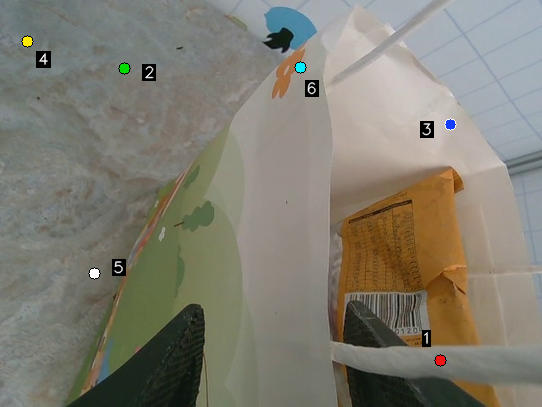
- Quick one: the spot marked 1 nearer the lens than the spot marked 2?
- Yes.
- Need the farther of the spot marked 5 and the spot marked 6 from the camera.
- The spot marked 5.
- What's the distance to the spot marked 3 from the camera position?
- 170 millimetres.
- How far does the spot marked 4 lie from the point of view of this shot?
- 293 millimetres.
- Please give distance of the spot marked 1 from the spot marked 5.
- 289 millimetres.
